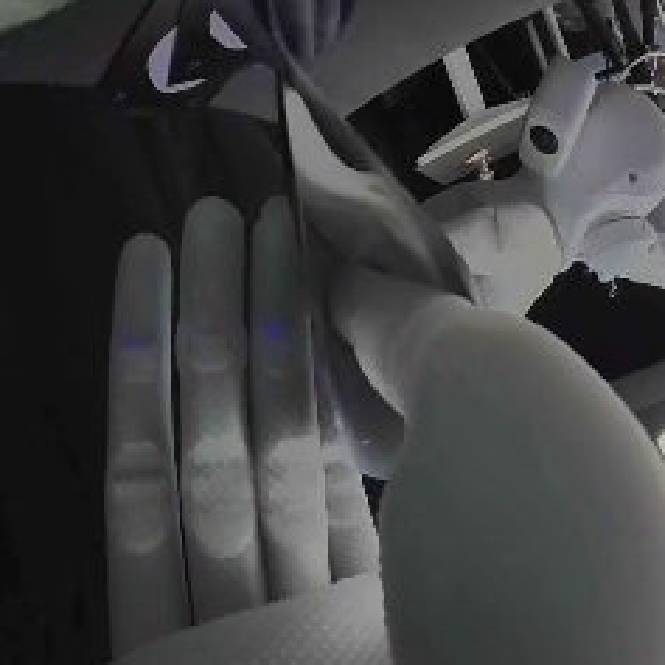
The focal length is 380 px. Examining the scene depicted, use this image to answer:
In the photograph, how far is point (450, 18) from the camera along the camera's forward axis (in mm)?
422

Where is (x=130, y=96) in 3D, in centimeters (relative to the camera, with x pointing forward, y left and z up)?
(28.7, 17.6, 16.4)

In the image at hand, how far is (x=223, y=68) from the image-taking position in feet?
1.093

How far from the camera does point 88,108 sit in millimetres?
261

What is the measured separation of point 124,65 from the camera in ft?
0.834

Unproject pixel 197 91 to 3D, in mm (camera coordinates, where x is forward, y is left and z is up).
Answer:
(341, 135, 190)

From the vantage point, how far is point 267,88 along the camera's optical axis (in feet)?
1.415

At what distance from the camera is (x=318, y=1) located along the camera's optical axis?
195 mm

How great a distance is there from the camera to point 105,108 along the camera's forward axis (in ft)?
0.916

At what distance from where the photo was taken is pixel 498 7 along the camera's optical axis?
0.411 metres

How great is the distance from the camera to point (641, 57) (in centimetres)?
47.7
